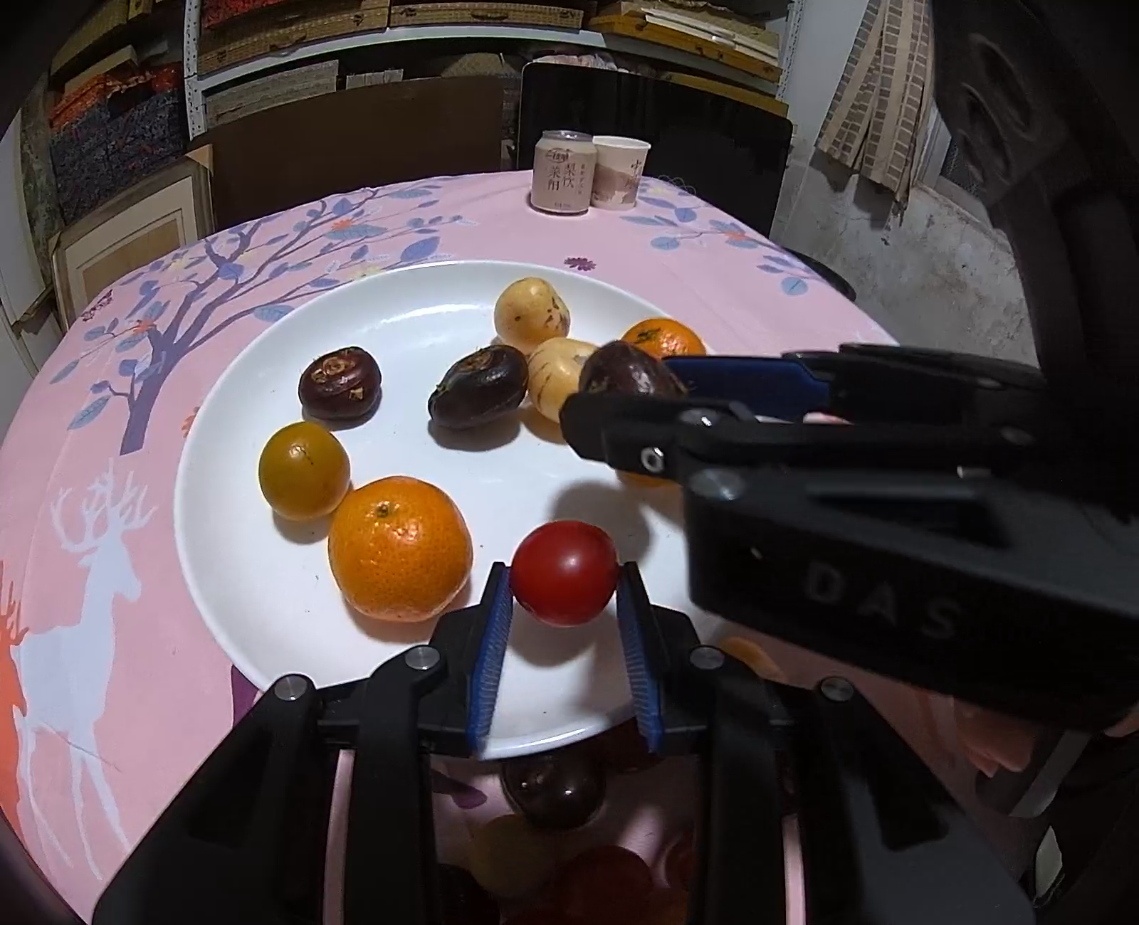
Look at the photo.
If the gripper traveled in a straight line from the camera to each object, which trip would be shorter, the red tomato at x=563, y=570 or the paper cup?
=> the red tomato
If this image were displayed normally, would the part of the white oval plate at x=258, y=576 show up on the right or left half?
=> left
